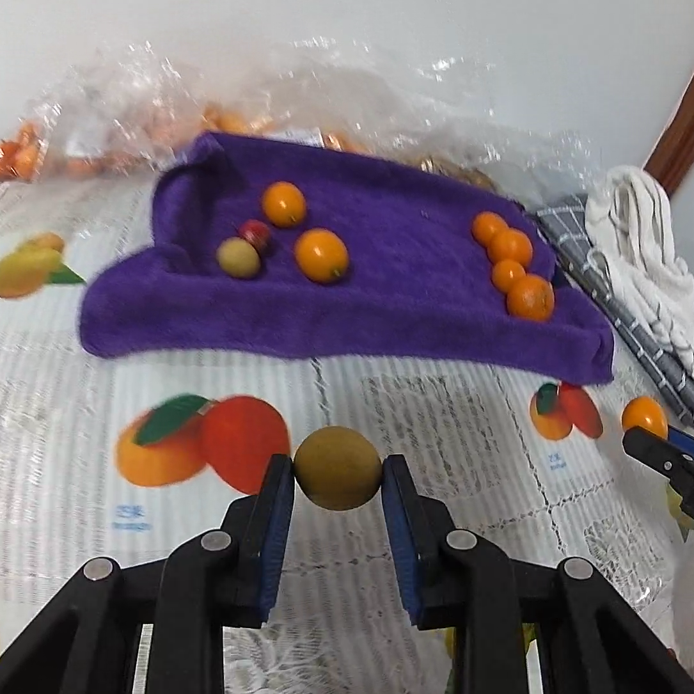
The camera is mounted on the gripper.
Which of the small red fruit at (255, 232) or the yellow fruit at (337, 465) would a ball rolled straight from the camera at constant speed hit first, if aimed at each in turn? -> The yellow fruit
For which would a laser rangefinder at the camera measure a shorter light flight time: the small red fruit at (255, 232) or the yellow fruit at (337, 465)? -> The yellow fruit
